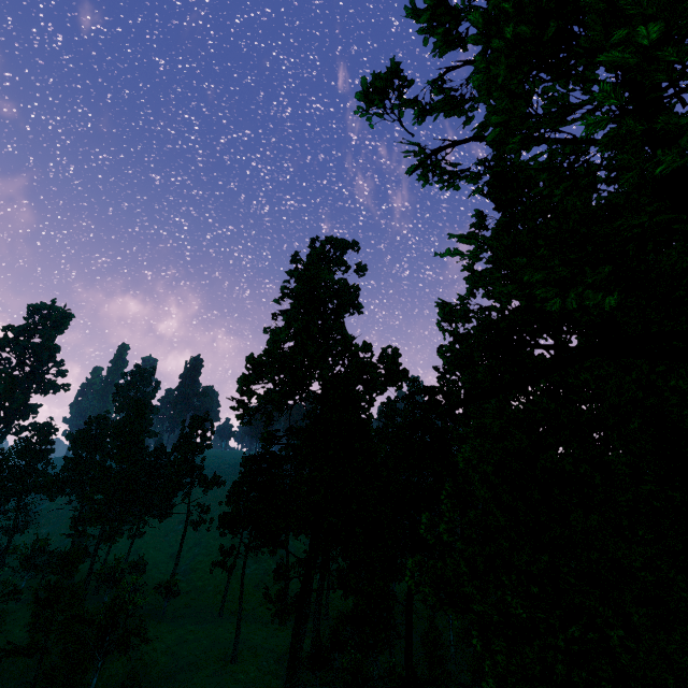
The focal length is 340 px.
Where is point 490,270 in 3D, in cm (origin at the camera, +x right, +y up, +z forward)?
(771, 387, 1808)

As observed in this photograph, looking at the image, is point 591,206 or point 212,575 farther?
point 212,575

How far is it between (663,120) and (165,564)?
90.9 metres

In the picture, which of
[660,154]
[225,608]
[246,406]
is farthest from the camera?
[225,608]

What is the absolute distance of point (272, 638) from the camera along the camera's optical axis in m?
47.3

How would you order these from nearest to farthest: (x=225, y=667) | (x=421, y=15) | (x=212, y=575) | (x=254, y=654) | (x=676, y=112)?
(x=676, y=112) → (x=421, y=15) → (x=225, y=667) → (x=254, y=654) → (x=212, y=575)

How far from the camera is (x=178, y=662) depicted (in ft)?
131

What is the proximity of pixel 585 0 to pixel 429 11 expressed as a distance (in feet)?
19.4

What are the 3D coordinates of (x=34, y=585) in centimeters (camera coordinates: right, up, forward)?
(-5671, -4429, 6312)

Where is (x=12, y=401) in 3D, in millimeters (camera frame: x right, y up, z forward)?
(-72847, -12633, 75562)

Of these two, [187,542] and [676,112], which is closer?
[676,112]

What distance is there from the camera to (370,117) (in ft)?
33.9

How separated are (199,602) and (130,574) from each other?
13.4 m

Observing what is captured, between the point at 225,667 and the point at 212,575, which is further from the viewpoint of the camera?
the point at 212,575

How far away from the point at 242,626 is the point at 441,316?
59.9 metres

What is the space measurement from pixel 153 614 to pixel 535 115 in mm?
71511

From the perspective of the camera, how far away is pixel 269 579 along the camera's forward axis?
65.9 metres

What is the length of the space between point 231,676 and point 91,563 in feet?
114

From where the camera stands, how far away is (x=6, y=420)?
243 ft

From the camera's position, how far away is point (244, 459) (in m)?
60.8

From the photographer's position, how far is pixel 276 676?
128 ft

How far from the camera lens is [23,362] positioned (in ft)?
258

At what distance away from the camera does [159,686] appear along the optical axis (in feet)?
122
